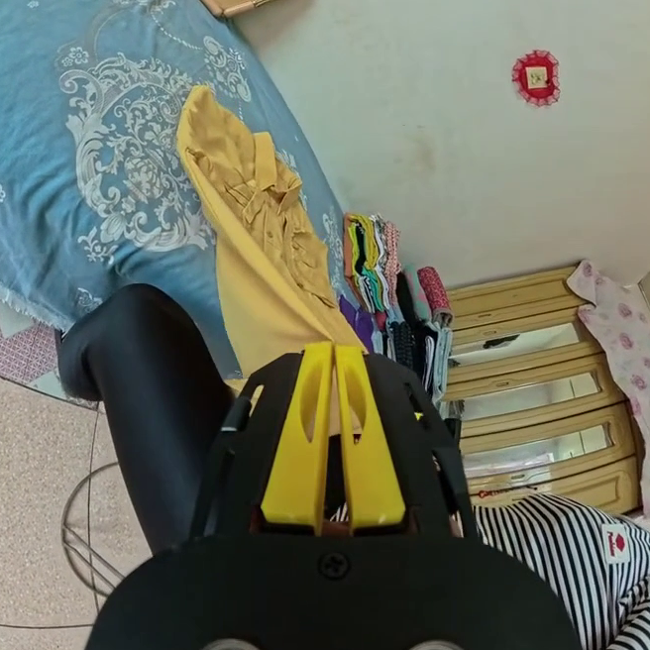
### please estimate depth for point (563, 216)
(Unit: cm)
214 cm

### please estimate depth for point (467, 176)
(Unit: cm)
197 cm

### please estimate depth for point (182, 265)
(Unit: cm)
58 cm

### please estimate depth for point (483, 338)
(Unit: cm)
279 cm

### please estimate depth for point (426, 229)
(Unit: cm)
249 cm

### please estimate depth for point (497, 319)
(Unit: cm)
279 cm

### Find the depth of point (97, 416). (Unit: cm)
96 cm

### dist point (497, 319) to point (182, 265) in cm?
316 cm

